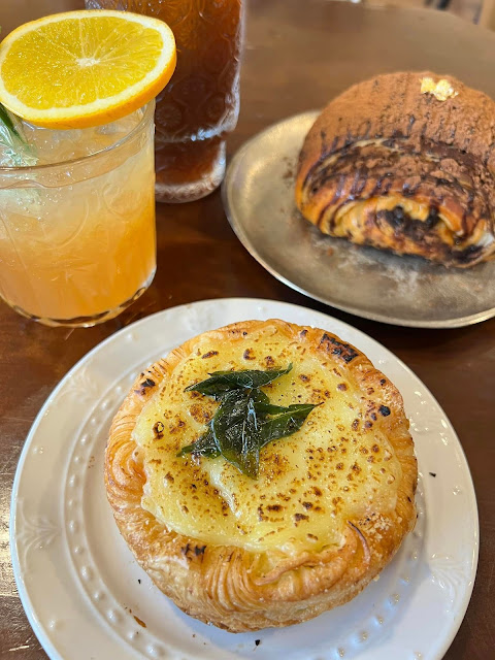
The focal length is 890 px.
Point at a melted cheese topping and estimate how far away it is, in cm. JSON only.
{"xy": [287, 465], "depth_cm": 30.3}
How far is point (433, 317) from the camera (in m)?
0.40
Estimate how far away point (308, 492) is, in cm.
29.8
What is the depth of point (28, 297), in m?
0.38
